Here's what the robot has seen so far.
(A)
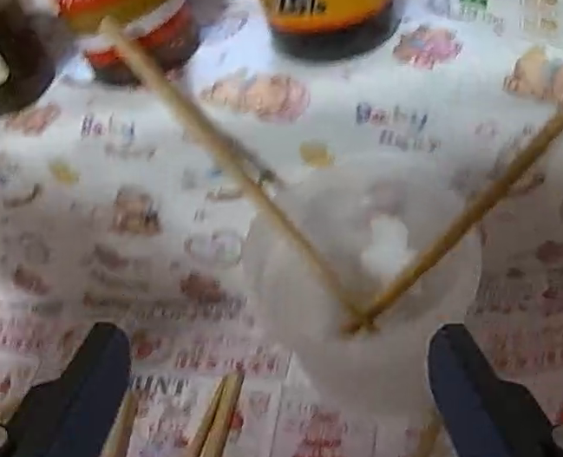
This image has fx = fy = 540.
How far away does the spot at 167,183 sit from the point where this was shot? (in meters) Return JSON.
{"result_m": 0.263}
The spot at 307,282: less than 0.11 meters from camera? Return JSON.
{"result": false}
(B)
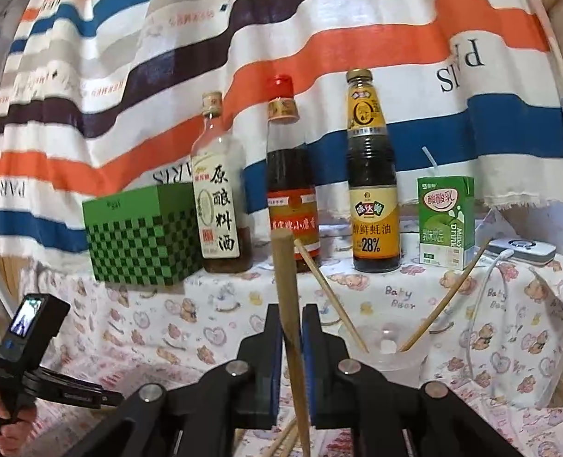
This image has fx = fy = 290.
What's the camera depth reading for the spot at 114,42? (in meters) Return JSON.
{"result_m": 0.404}
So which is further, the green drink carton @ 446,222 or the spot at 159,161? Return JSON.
{"result": "spot at 159,161"}
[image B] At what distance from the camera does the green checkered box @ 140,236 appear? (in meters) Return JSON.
{"result_m": 0.342}
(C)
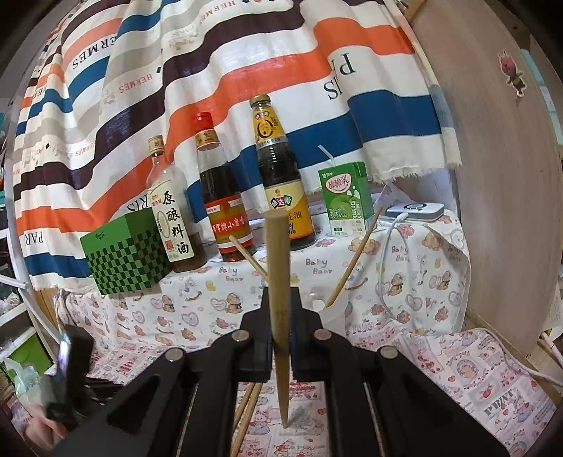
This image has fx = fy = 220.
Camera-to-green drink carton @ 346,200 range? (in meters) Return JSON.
{"result_m": 0.299}
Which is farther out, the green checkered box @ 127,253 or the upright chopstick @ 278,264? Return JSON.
{"result": "green checkered box"}
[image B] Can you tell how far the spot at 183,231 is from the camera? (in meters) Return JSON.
{"result_m": 0.373}
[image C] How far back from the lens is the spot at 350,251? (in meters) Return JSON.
{"result_m": 0.293}
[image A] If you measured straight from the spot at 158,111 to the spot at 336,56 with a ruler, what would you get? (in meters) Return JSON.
{"result_m": 0.084}
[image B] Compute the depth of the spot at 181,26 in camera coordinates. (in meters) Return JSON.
{"result_m": 0.362}
